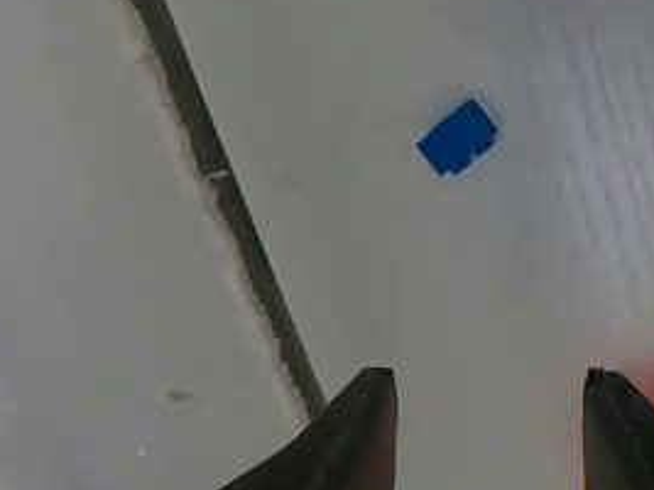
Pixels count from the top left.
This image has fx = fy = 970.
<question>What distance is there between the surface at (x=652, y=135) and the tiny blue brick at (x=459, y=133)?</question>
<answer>The actual distance between the surface at (x=652, y=135) and the tiny blue brick at (x=459, y=133) is close to 4.5 centimetres.</answer>
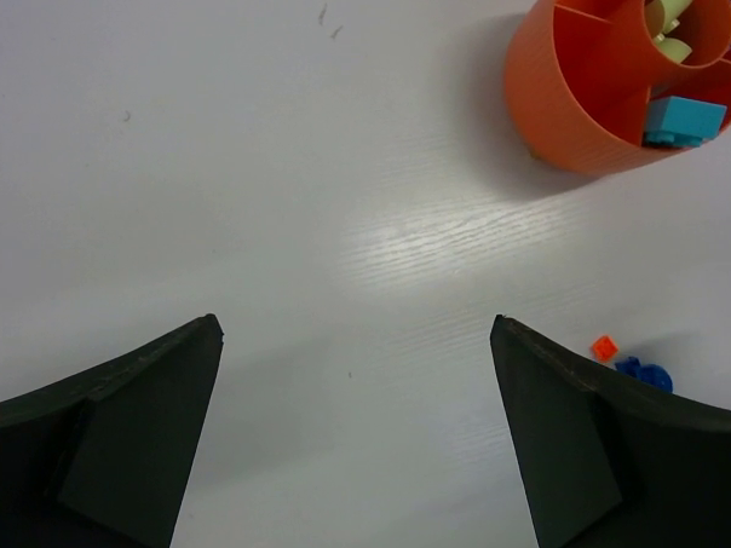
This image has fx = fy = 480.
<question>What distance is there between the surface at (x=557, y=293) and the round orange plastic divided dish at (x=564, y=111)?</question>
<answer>The actual distance between the surface at (x=557, y=293) and the round orange plastic divided dish at (x=564, y=111) is close to 14.6 centimetres.</answer>
